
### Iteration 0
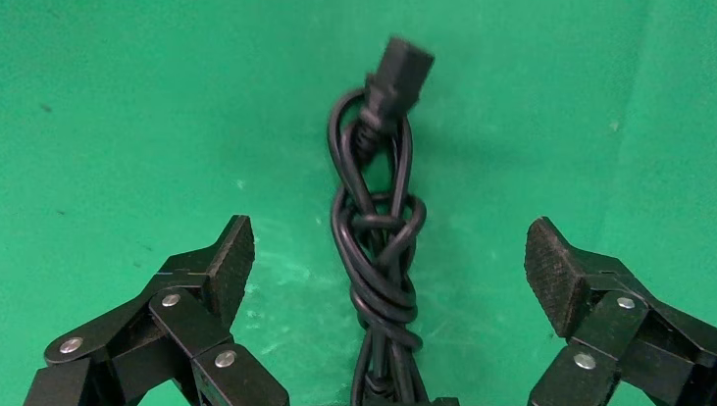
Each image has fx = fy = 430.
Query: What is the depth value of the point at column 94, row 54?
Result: Approx. 21.6cm
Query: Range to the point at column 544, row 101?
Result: Approx. 21.9cm

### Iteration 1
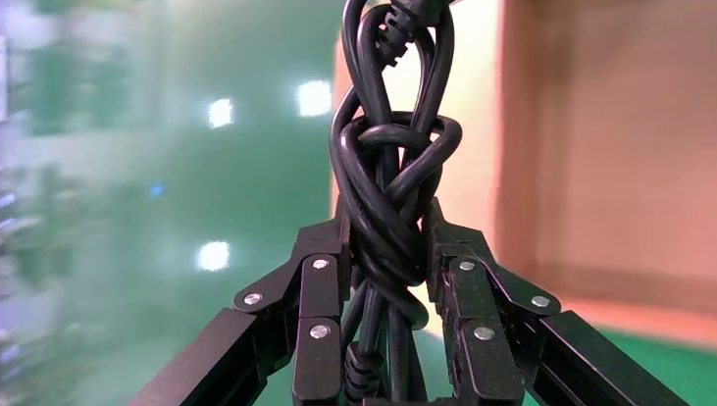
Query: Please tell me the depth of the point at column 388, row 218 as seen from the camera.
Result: Approx. 13.7cm
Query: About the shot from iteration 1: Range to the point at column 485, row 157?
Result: Approx. 31.6cm
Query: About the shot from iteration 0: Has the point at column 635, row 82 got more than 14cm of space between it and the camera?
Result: Yes

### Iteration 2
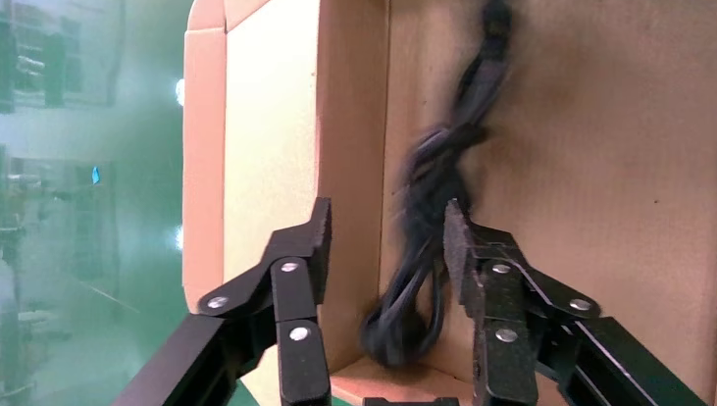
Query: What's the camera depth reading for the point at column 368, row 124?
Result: Approx. 25.6cm
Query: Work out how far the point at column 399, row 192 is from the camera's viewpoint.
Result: Approx. 25.6cm
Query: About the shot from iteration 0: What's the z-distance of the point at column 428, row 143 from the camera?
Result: Approx. 22.2cm
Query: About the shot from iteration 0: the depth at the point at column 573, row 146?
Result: Approx. 22.2cm
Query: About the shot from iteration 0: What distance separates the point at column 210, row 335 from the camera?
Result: Approx. 9.4cm
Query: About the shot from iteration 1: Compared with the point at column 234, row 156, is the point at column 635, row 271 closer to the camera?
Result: Yes
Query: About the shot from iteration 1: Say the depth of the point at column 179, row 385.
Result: Approx. 8.3cm
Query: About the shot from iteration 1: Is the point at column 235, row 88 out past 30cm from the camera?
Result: Yes
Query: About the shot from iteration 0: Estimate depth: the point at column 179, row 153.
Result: Approx. 22.3cm
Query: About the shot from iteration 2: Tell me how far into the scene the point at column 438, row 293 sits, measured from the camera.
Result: Approx. 23.1cm
